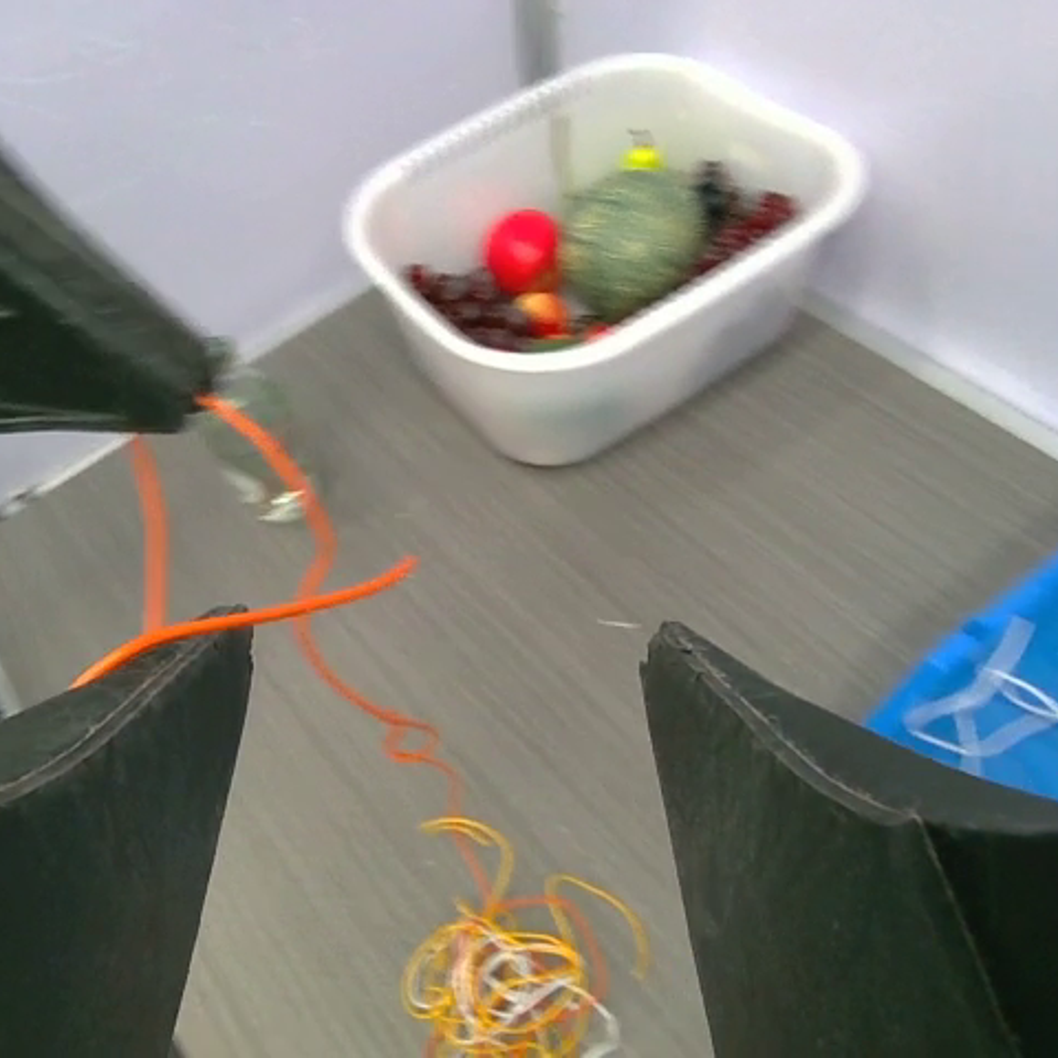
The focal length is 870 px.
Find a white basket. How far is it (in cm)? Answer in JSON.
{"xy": [552, 408], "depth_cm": 60.1}
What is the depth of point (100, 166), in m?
0.681
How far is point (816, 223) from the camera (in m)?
0.582
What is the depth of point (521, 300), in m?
0.687
